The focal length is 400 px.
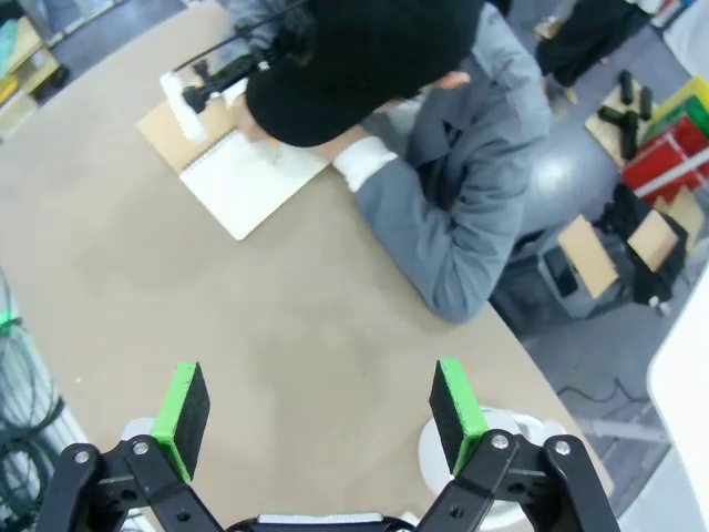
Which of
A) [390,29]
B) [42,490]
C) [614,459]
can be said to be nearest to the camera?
[390,29]

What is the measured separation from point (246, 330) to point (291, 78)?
32.6 centimetres

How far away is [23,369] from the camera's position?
586 mm

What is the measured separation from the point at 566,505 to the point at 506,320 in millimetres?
1442

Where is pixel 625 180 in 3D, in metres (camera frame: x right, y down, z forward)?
(1.387, -0.488, 1.708)

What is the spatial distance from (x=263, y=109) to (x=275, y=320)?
0.274 m

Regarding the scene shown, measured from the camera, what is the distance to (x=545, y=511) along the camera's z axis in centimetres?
8.7

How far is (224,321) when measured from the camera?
1.717 ft

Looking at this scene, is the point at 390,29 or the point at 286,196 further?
the point at 286,196

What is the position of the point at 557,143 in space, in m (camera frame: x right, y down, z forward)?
(0.985, -0.640, 1.724)

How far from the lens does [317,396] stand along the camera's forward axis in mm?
518

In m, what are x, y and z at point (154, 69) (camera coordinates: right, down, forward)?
(-0.358, -0.366, 0.588)

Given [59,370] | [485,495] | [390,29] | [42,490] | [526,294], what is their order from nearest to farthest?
[485,495] → [390,29] → [59,370] → [42,490] → [526,294]

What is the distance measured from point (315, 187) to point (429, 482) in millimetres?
444

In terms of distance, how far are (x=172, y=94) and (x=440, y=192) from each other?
0.403 m

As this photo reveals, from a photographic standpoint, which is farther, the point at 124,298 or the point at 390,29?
the point at 124,298

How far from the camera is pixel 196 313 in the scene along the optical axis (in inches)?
20.50

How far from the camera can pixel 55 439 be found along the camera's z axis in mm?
574

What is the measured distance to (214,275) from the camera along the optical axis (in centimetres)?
53.4

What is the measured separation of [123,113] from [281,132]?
37.0 centimetres

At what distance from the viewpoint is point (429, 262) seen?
50.4 cm

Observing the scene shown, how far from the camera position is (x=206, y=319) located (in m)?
0.521

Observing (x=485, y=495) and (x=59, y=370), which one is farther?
(x=59, y=370)
